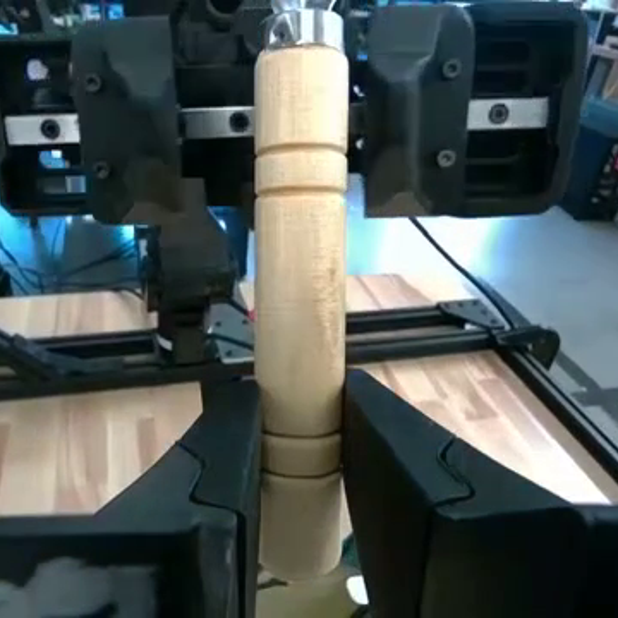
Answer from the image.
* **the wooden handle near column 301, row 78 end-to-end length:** 4 inches
